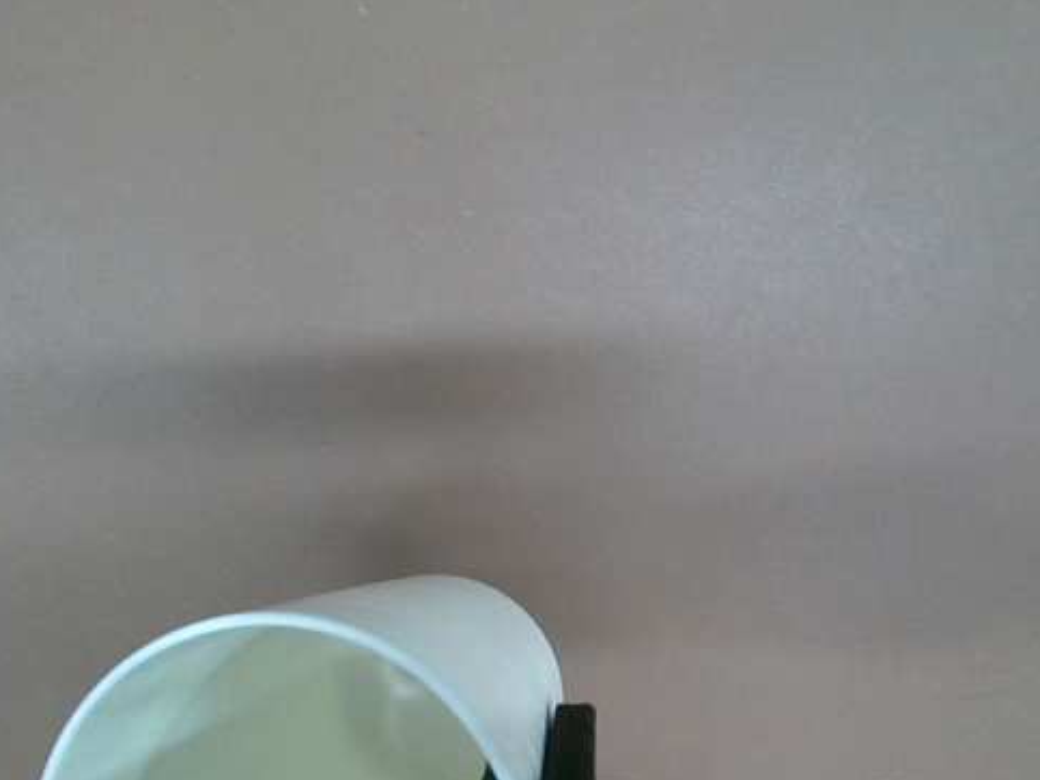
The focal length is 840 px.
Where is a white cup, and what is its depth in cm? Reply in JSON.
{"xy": [360, 701], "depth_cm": 20.7}
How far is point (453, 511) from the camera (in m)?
0.304
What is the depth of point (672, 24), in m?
0.278
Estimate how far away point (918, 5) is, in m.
0.276
